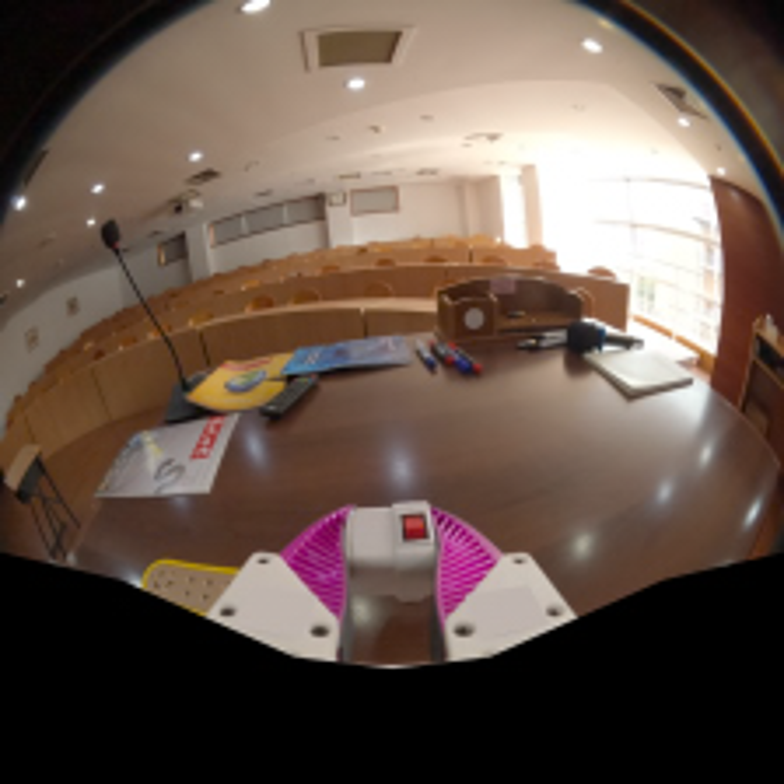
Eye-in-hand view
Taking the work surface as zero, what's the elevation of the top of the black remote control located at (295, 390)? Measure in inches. Its top is 0.8 inches up.
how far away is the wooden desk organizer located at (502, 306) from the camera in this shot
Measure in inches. 31.0 inches or so.
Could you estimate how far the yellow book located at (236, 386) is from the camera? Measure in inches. I'd say 24.3 inches.
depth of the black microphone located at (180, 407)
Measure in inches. The black microphone located at (180, 407) sits about 20.4 inches away.
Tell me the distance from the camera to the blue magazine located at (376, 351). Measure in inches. That's 28.0 inches.
